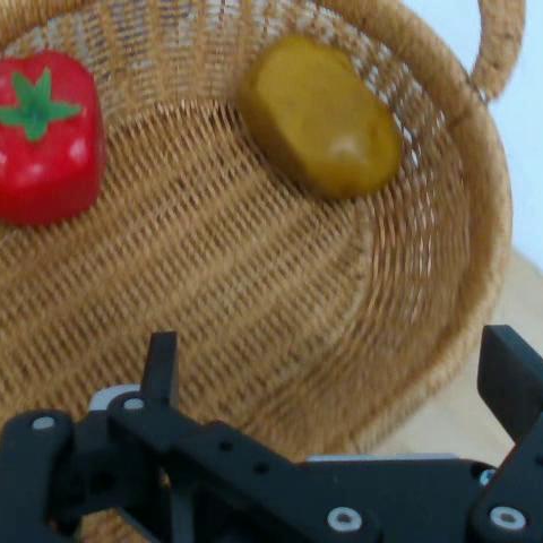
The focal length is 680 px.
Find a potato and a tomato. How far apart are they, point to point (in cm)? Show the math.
Potato: pixel (324, 117), depth ≈ 32.8 cm
Tomato: pixel (31, 136), depth ≈ 30.4 cm
Difference in the image plane ≈ 13.4 cm
Depth difference = 32.8 − 30.4 = 2.4 cm
Straight-line distance = √(difference in the image plane² + depth difference²) = √(13.4² + 2.4²) = 13.6 cm
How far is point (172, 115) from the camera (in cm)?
38.7
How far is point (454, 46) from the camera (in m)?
0.439
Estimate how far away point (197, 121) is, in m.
0.382
